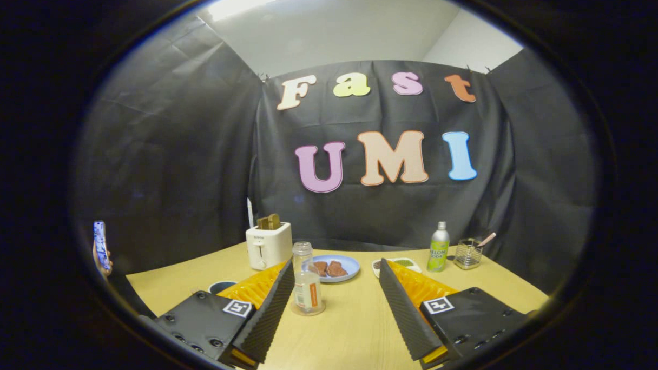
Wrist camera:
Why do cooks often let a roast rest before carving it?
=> Resting helps the meat keep more of its juices when it is cut.
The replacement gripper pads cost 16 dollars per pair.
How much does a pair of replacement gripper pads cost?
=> 16 dollars
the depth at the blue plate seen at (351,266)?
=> 52.8 centimeters
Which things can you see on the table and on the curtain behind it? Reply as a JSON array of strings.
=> ["white toaster", "clear bottle", "blue plate with brown food", "green bottle", "clear glass", "colourful letters"]
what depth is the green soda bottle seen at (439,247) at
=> 43.0 centimeters
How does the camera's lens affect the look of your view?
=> It gives a wide fisheye view, with curved distortion and black, rounded borders around the scene.
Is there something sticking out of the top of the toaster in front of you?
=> Yes, there is.
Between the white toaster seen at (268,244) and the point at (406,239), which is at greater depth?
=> the point at (406,239)
